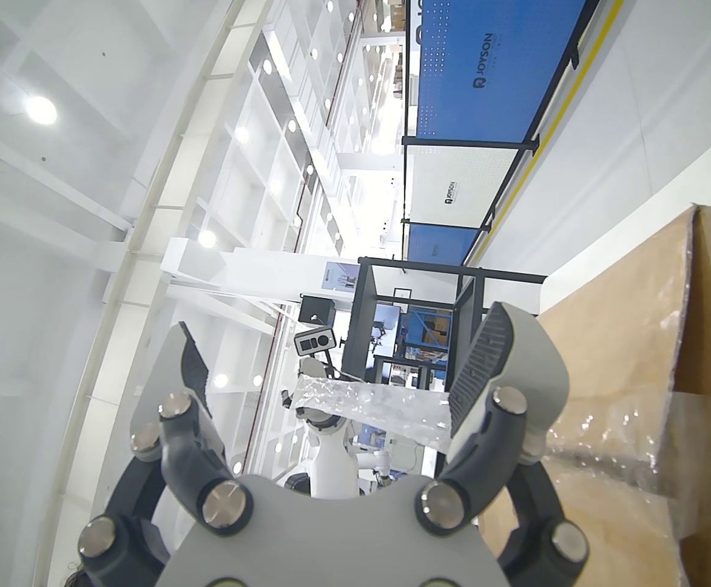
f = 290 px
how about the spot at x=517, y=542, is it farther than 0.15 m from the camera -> no
